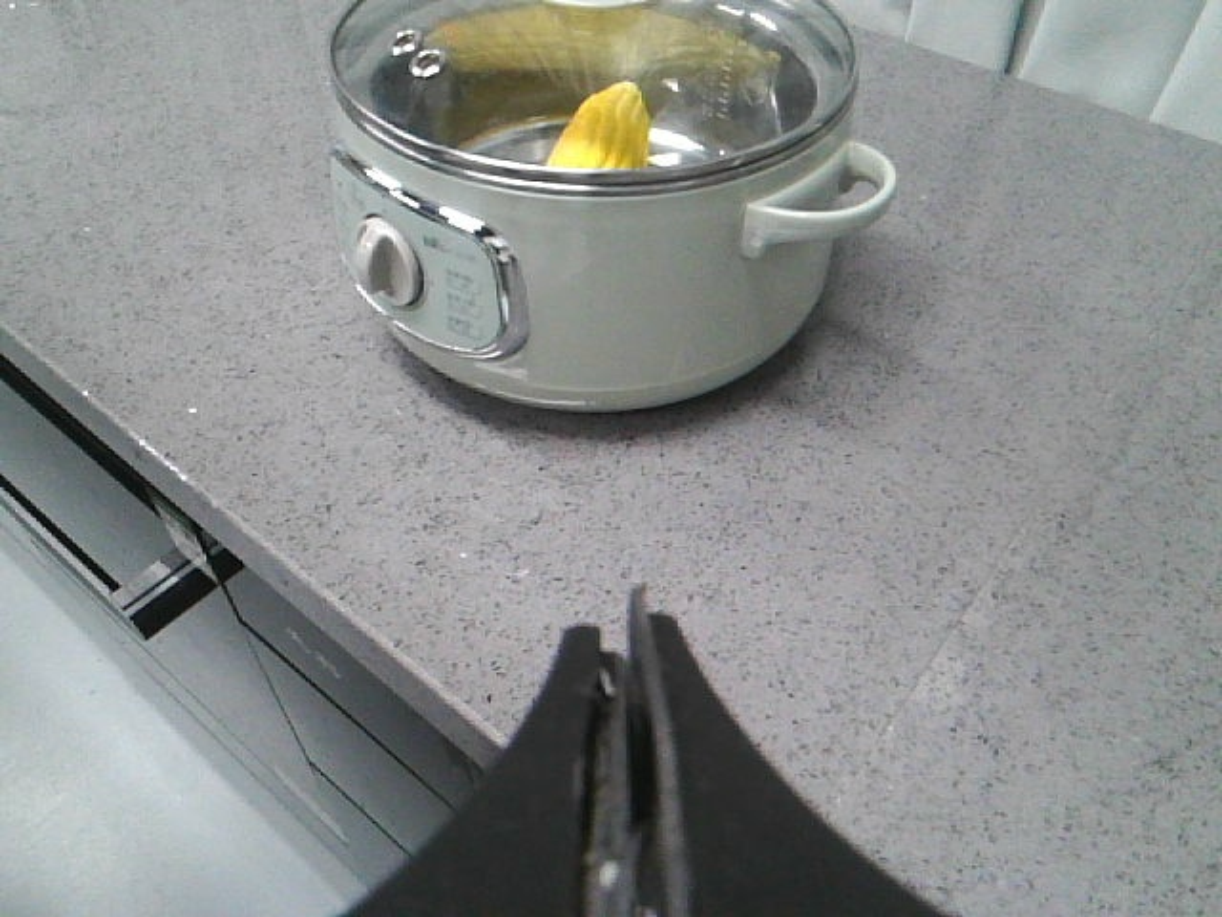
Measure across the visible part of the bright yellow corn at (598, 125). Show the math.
Real size: about 4.3 cm
Opposite edges: (568, 125), (650, 125)
Apparent size = 650 - 568 = 82 px
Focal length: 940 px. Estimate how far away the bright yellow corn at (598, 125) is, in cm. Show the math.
Distance = focal length * real size / apparent size = 940 * 4.3 / 82 = 49.3 cm
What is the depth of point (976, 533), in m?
0.414
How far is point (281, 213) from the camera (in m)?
0.574
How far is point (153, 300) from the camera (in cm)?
51.4
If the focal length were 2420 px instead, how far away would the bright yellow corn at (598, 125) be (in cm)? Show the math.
Distance = focal length * real size / apparent size = 2420 * 4.3 / 82 = 126.9 cm
